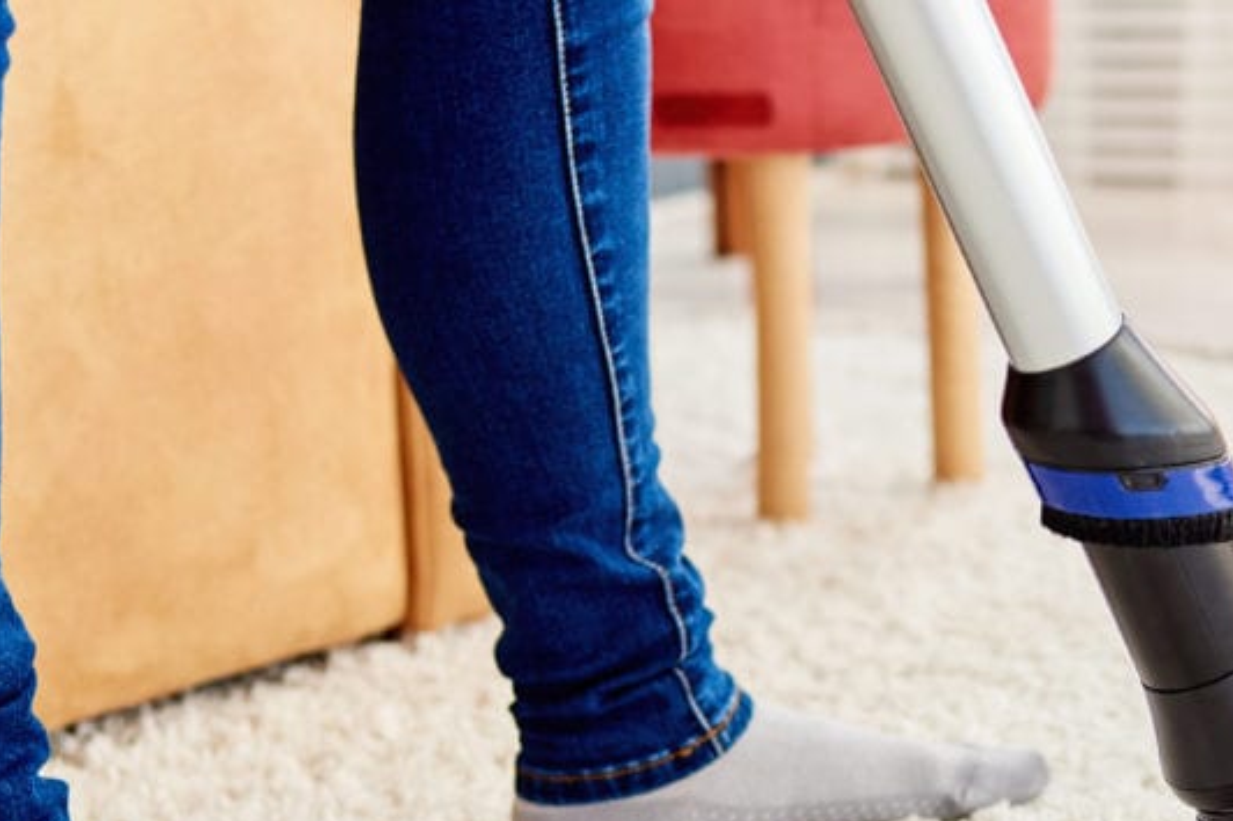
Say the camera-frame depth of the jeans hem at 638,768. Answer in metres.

~1.636 metres

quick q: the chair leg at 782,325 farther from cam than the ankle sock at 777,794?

Yes

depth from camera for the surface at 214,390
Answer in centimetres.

~190.3 centimetres

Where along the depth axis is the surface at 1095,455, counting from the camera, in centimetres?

~133.5 centimetres

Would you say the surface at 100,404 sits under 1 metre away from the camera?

No

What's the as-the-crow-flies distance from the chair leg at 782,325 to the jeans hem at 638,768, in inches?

~28.6 inches

